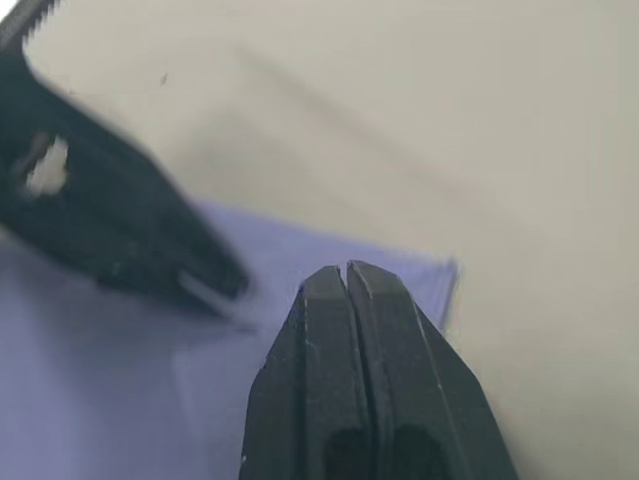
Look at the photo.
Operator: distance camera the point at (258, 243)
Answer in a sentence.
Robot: The camera is 12.8 cm from the point at (258, 243).
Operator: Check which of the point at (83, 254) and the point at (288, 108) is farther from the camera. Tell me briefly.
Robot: the point at (288, 108)
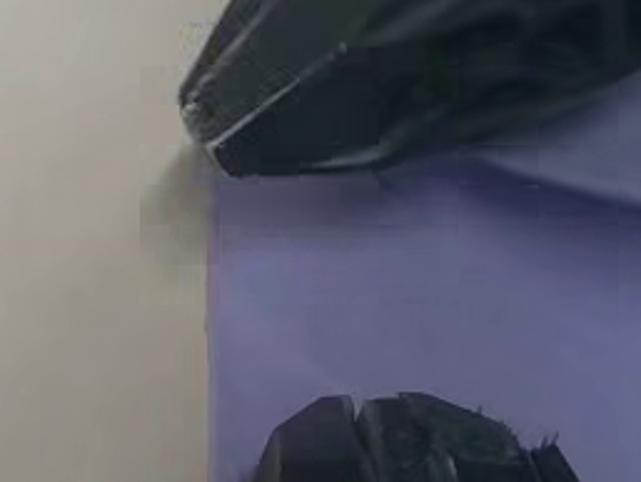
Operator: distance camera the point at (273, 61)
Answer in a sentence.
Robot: The camera is 9.2 cm from the point at (273, 61).
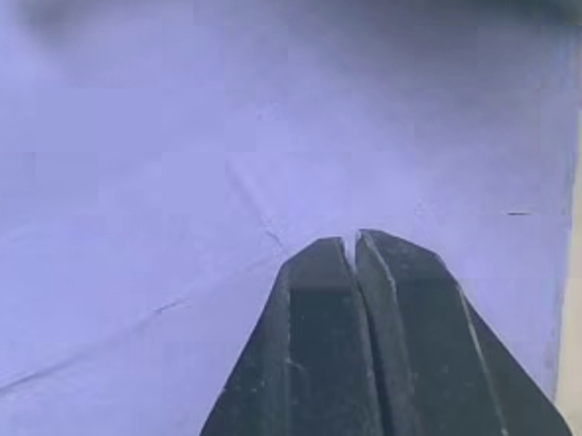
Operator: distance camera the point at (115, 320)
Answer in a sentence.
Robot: The camera is 10.2 cm from the point at (115, 320).
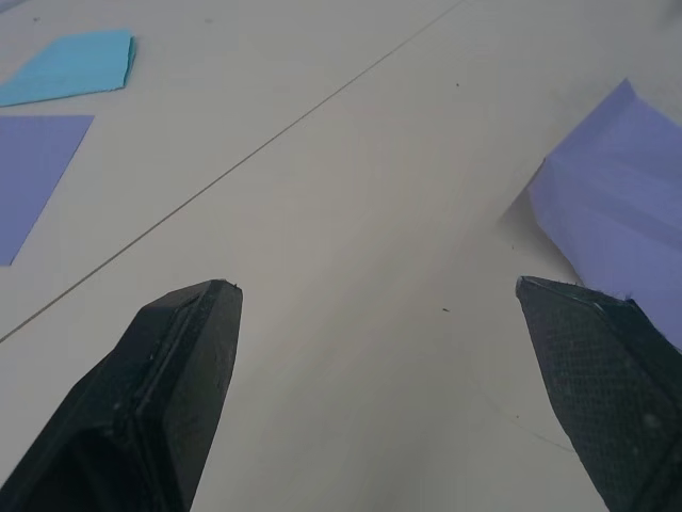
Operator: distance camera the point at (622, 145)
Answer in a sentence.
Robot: The camera is 27.0 cm from the point at (622, 145).
